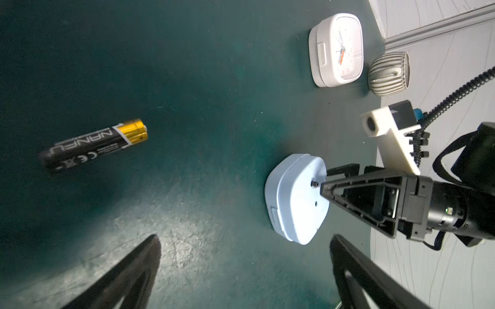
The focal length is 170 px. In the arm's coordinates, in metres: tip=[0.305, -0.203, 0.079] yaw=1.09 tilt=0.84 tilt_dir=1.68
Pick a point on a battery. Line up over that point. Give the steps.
Battery: pixel (71, 152)
Where the gripper would land: (191, 211)
Error right in the image ≈ -0.069 m
Error up in the image ≈ 0.050 m
Image right, in the arm's axes = (cos(yaw), sin(yaw)) = (cos(1.09), sin(1.09)) = (0.462, 0.887)
Image up, in the arm's axes = (-sin(yaw), cos(yaw)) = (-0.887, 0.462)
Move = error right * image right + error up * image up = -0.069 * (0.462, 0.887) + 0.050 * (-0.887, 0.462) = (-0.076, -0.038) m
New position = tip + move = (0.305, -0.203) + (-0.076, -0.038) = (0.229, -0.241) m
Length of the move = sqrt((-0.076)^2 + (-0.038)^2) = 0.085 m
Lined up already (within 0.02 m)? 0.085 >= 0.02, so no
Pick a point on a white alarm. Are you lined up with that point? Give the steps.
White alarm: pixel (336, 36)
Where the gripper would land: (191, 211)
Error right in the image ≈ 0.192 m
Error up in the image ≈ 0.188 m
Image right, in the arm's axes = (cos(yaw), sin(yaw)) = (cos(1.09), sin(1.09)) = (0.462, 0.887)
Image up, in the arm's axes = (-sin(yaw), cos(yaw)) = (-0.887, 0.462)
Move = error right * image right + error up * image up = 0.192 * (0.462, 0.887) + 0.188 * (-0.887, 0.462) = (-0.078, 0.257) m
New position = tip + move = (0.305, -0.203) + (-0.078, 0.257) = (0.227, 0.054) m
Length of the move = sqrt((-0.078)^2 + 0.257^2) = 0.269 m
Lined up (within 0.02 m)? 0.269 >= 0.02, so no
